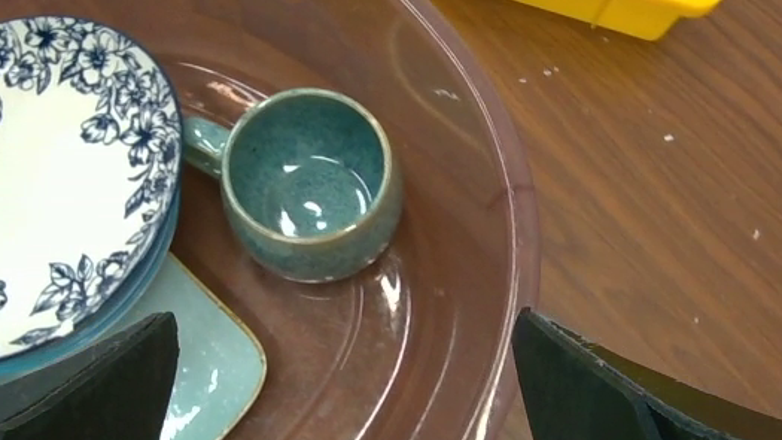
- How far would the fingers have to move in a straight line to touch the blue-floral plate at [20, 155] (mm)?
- approx 291 millimetres
